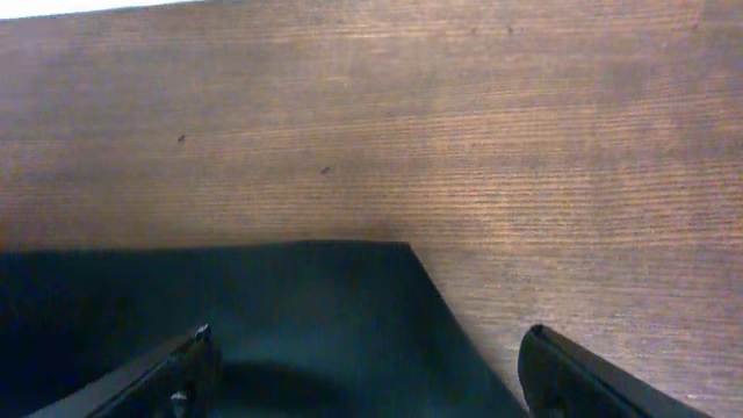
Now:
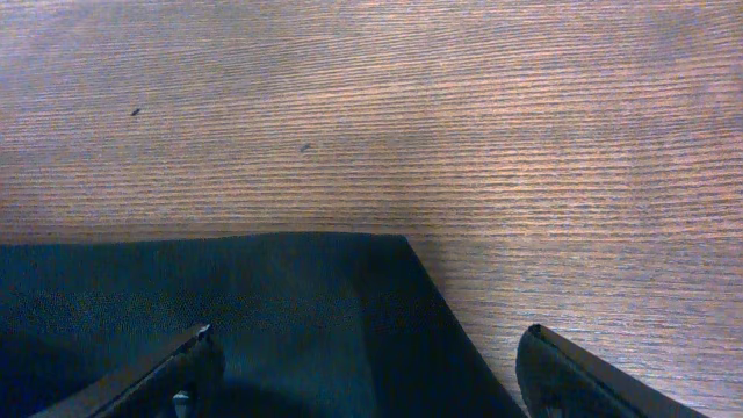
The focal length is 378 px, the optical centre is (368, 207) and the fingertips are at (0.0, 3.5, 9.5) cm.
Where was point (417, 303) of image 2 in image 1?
[418, 299]
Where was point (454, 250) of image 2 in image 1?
[448, 255]
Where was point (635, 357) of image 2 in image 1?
[593, 341]
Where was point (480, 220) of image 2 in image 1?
[469, 230]
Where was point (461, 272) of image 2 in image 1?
[454, 273]
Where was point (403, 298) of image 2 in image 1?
[407, 294]
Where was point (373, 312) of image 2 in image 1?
[382, 305]
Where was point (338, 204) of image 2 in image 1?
[352, 217]
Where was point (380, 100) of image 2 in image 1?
[387, 131]
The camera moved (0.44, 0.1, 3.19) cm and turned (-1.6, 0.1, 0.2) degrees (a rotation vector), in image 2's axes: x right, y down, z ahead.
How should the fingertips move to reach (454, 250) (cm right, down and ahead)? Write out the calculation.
Same point in image 1: (448, 255)
Lens distortion: small
Corrected for the turn = (448, 255) rotated by (1.6, -0.1, -0.2) degrees = (447, 244)
Disparity in x = 447 − 454 = -7 px, too small to triangulate
Estimated depth ≈ 13.8 cm
Right of the camera = (x − centre x) × depth ÷ focal length = (454 − 368) × 13.8 ÷ 378 = 3.1 cm
Down from the camera = (y − centre y) × depth ÷ focal length = (250 − 207) × 13.8 ÷ 378 = 1.6 cm
From the fingertips = (right, down, depth) − fingertips = (3.1, 1.6, 13.8) − (0.0, 3.5, 9.5) = (3.1, -1.9, 4.3) cm
Between the fingers? no
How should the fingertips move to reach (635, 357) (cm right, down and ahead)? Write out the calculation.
Same point in image 1: (593, 341)
Lens distortion: small
Corrected for the turn = (593, 341) rotated by (1.6, -0.1, -0.2) degrees = (590, 328)
Disparity in x = 590 − 635 = -45 px
Pixels from centre = 590 − 368 = 222 px
Depth = (focal length × move right − pixels from centre × move ahead) ÷ disparity = (378 × 0.44 − 222 × 3.19) ÷ (-45) = (166.32 − 708.18) ÷ (-45) = -541.86 ÷ (-45) = 12.0 cm
Right of the camera = (x − centre x) × depth ÷ focal length = (635 − 368) × 12.0 ÷ 378 = 8.5 cm
Down from the camera = (y − centre y) × depth ÷ focal length = (357 − 207) × 12.0 ÷ 378 = 4.8 cm
From the fingertips = (right, down, depth) − fingertips = (8.5, 4.8, 12.0) − (0.0, 3.5, 9.5) = (8.5, 1.3, 2.5) cm
Between the fingers? no
